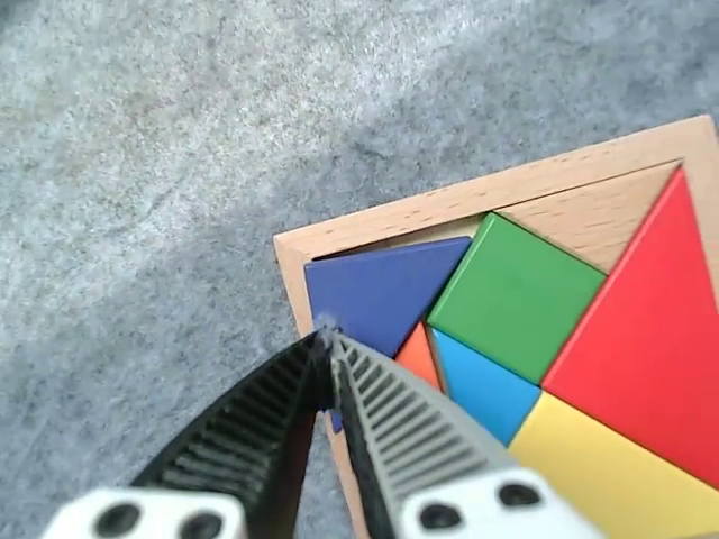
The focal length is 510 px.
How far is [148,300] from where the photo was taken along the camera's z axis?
0.161m

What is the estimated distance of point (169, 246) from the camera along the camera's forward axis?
15.8 cm

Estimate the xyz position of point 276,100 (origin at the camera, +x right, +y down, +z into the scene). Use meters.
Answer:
(-0.024, -0.050, 0.151)

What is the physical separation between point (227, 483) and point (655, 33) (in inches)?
5.95

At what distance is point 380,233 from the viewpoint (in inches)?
5.57

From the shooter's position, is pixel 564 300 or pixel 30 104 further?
pixel 30 104

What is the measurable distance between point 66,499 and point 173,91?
13.8 centimetres

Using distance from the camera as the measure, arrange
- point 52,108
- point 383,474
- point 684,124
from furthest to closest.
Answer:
1. point 52,108
2. point 684,124
3. point 383,474

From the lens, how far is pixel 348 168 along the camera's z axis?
15.0 centimetres

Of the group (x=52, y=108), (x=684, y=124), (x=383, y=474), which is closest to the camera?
(x=383, y=474)

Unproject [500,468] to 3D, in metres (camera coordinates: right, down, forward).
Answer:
(0.023, 0.032, 0.082)

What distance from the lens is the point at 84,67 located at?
0.157 m

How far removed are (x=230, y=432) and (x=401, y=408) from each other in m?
0.033

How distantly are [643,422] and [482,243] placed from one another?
0.211 feet

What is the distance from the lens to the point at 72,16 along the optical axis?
15.7 cm

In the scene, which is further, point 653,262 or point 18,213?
point 18,213

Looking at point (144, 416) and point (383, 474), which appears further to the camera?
point (144, 416)

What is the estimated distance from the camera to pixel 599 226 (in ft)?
0.436

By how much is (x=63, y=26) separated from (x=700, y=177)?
188 millimetres

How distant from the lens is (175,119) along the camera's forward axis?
0.509 feet

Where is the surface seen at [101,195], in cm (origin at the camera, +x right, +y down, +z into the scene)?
(-8.1, -2.3, 16.0)

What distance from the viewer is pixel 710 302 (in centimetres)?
13.2

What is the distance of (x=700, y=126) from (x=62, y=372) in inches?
7.87
